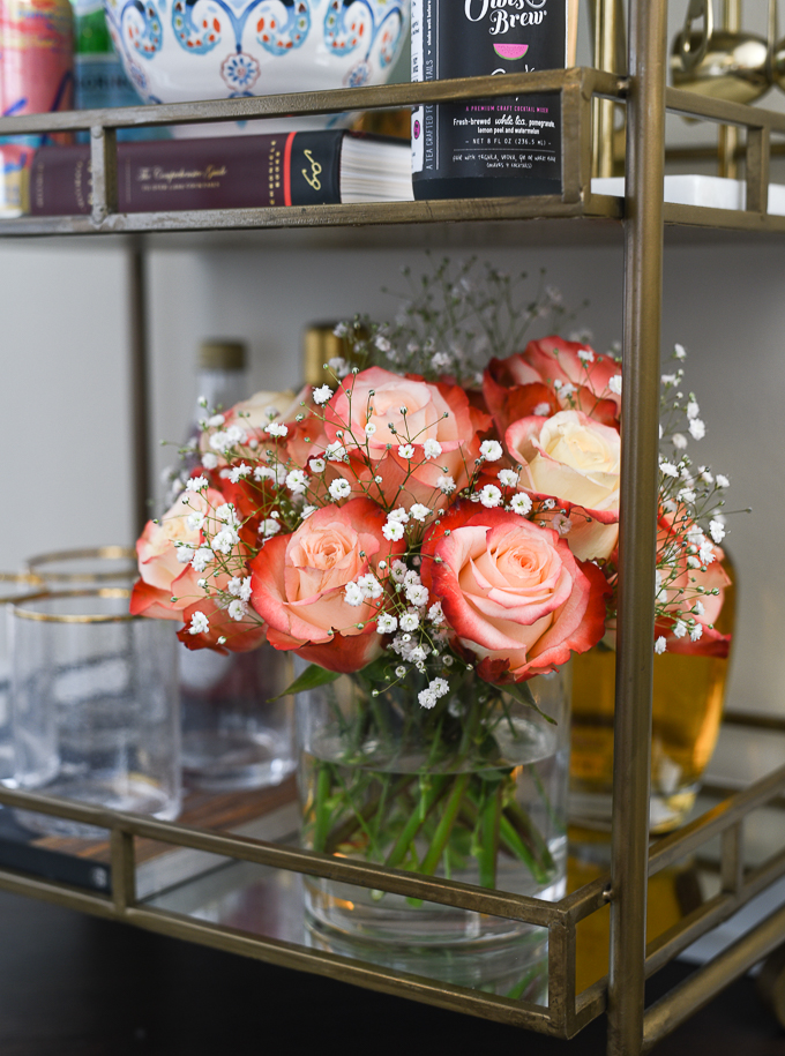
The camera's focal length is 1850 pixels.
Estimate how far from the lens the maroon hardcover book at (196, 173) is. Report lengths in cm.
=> 84.3
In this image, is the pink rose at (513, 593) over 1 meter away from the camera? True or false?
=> false
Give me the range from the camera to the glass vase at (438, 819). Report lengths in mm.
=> 871
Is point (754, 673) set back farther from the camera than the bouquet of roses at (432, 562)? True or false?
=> true
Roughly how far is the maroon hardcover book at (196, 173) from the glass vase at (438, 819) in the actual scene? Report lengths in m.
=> 0.320
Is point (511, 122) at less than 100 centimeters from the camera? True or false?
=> true
